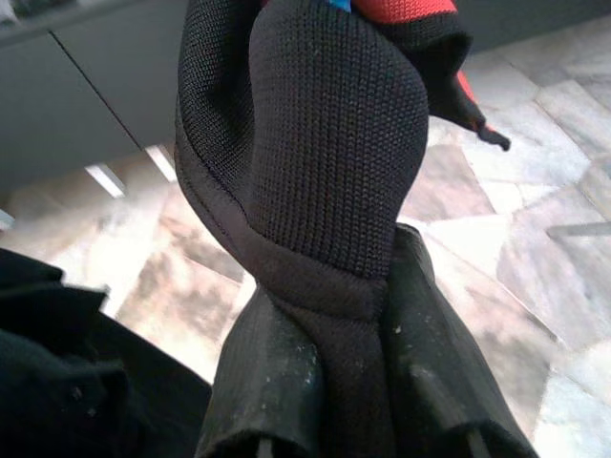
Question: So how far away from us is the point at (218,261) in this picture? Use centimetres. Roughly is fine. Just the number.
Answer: 97

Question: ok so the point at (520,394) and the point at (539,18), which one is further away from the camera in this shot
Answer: point at (539,18)

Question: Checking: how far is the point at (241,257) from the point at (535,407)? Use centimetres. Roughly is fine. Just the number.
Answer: 79

